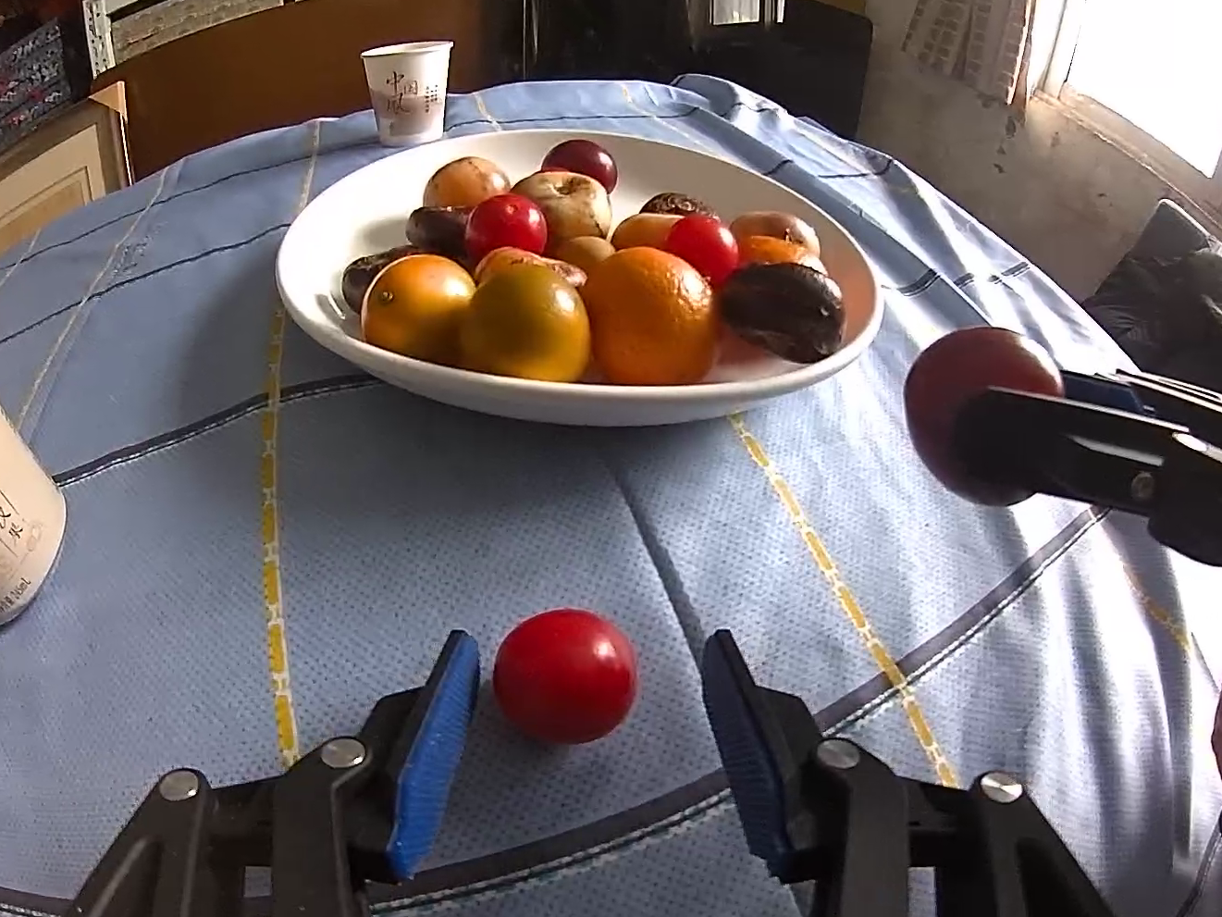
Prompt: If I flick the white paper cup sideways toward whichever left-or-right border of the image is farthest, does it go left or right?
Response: right

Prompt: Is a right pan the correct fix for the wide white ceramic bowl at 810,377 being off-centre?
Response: yes

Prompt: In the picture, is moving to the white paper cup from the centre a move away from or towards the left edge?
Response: towards

